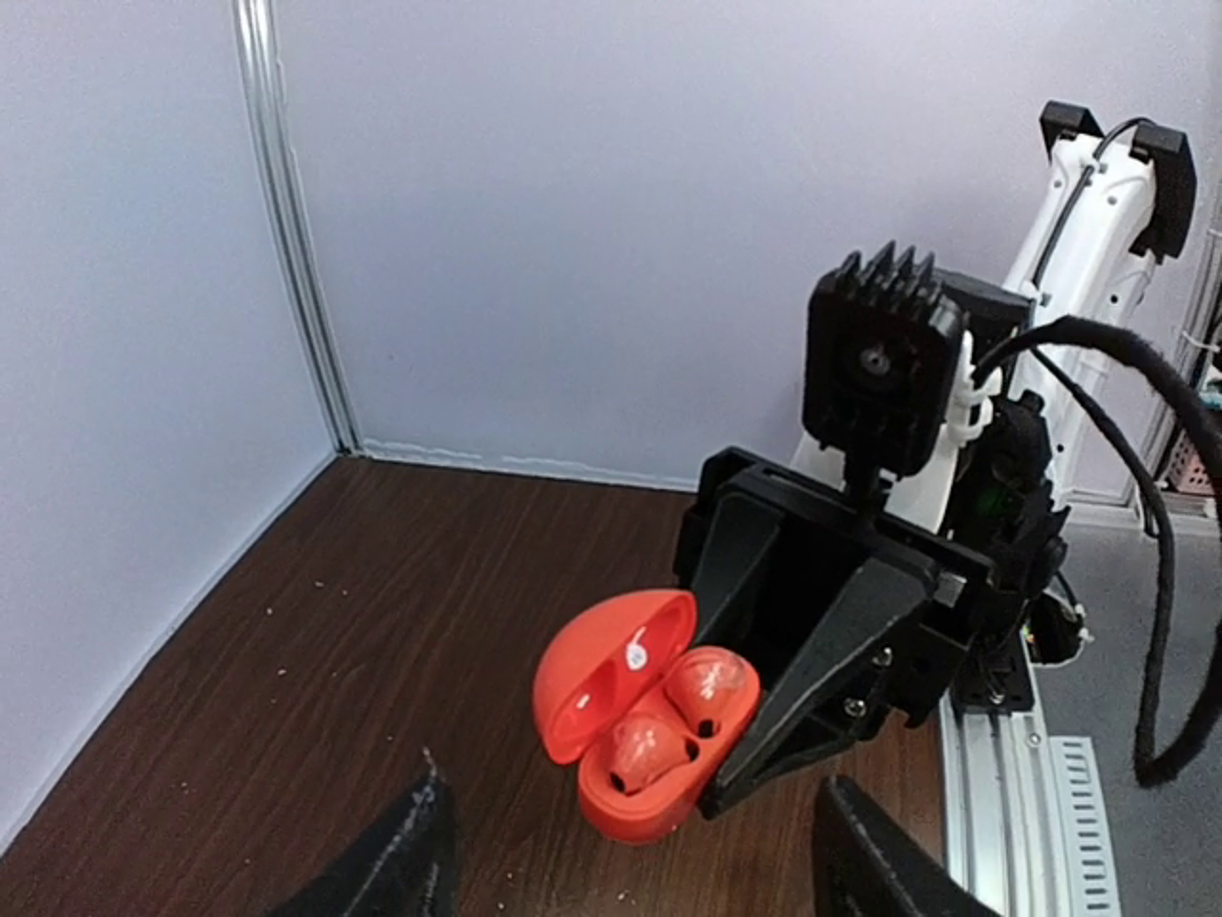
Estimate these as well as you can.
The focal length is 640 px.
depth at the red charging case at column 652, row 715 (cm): 12.5
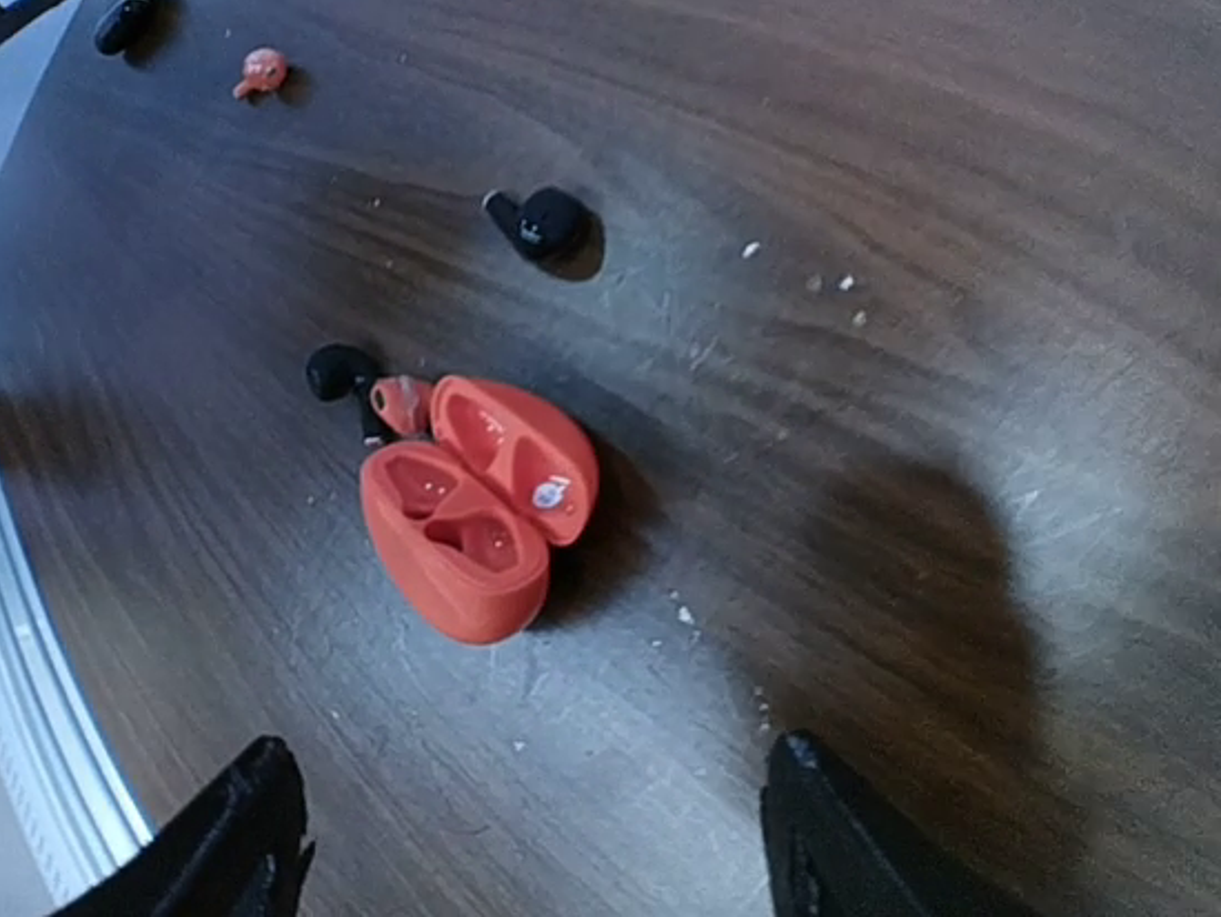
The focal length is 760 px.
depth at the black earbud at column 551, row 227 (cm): 16.7
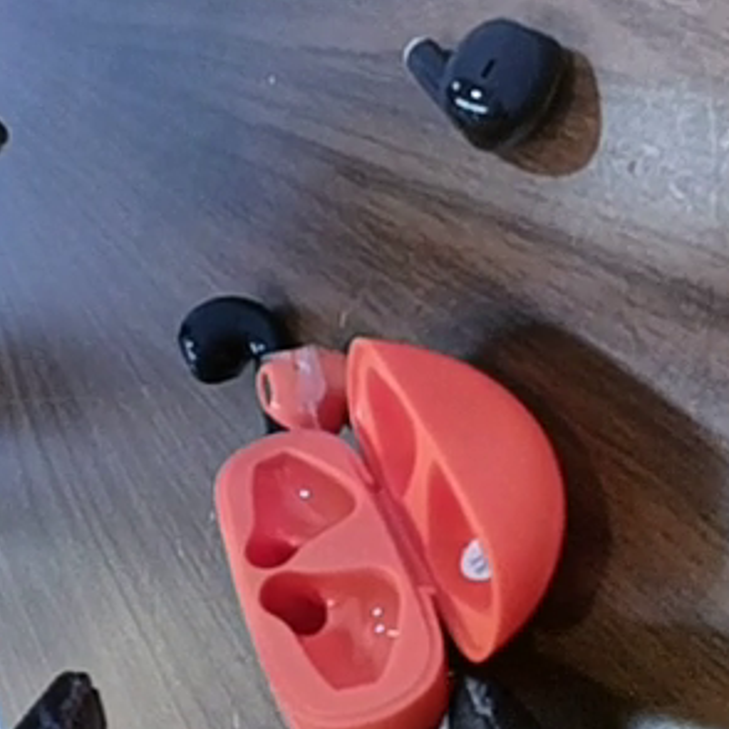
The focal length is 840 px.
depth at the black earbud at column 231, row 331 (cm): 15.3
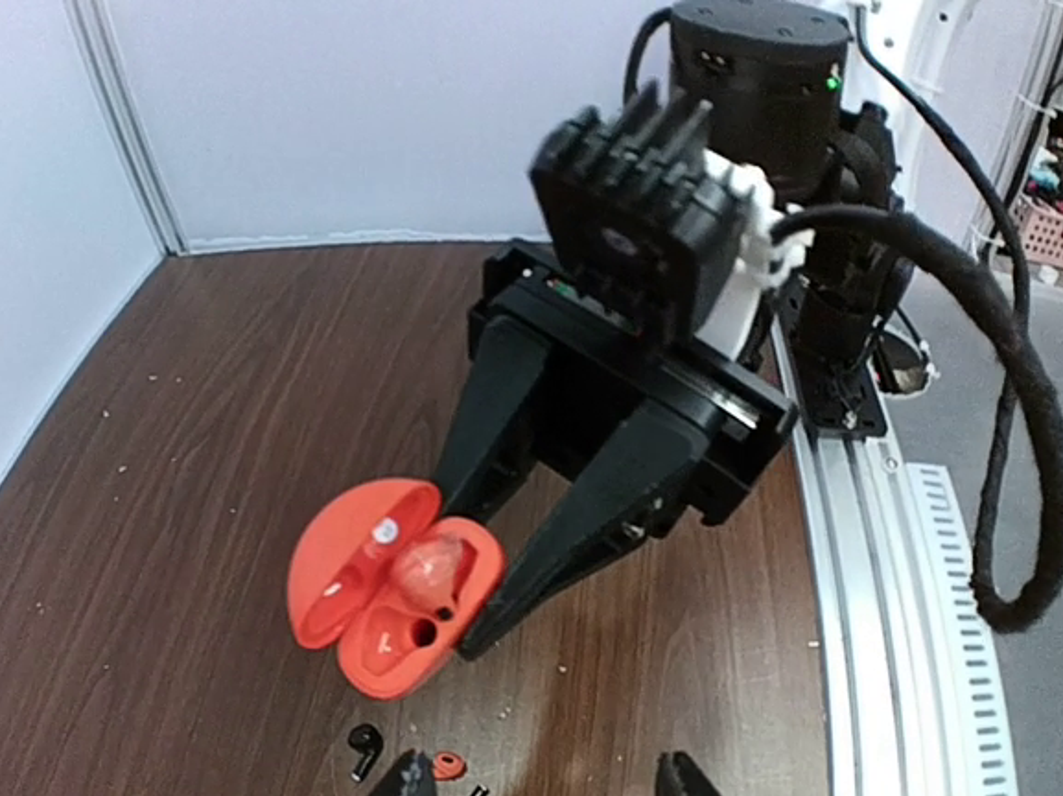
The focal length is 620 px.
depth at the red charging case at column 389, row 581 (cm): 14.2
